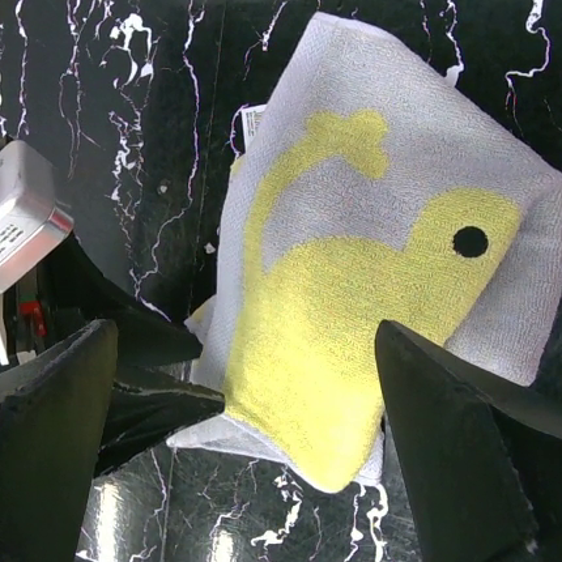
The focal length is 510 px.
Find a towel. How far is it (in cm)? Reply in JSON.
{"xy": [383, 201], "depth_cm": 23.7}
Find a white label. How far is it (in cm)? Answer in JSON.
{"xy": [250, 116], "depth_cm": 29.6}
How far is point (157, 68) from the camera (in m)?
0.314
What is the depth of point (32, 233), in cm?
17.6
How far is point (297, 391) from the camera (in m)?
0.263
